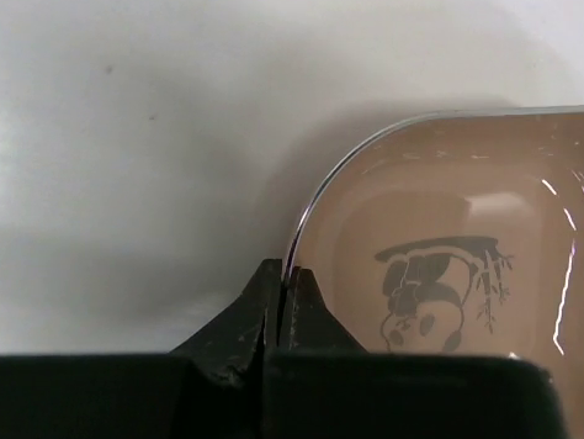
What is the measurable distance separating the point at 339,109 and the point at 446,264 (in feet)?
0.227

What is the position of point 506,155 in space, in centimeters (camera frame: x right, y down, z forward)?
(7.9, -2.3, 17.5)

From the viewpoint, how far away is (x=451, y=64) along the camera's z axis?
0.169m

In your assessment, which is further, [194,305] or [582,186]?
[582,186]

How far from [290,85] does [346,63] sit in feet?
0.069

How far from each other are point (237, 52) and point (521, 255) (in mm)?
132

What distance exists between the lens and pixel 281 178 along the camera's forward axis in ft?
0.489

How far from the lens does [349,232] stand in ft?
0.519

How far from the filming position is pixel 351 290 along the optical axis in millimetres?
162

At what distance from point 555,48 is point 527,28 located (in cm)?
1.8

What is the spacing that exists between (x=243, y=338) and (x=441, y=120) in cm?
10.5

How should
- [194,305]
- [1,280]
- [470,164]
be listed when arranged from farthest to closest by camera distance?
[470,164] > [194,305] > [1,280]

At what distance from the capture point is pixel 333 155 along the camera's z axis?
6.12 inches

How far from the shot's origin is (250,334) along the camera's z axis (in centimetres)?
8.9

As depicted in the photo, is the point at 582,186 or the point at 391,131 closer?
the point at 391,131

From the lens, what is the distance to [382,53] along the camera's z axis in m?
0.156

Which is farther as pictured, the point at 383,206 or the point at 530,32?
the point at 530,32

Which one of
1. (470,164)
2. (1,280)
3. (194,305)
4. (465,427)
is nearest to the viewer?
(465,427)

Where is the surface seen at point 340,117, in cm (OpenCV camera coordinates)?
(1.6, -3.2, 15.4)

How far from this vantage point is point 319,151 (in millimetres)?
153

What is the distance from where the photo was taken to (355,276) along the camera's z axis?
16.1 cm

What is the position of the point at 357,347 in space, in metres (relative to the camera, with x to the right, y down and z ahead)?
(0.012, 0.022, 0.085)

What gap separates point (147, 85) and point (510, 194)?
0.439 feet
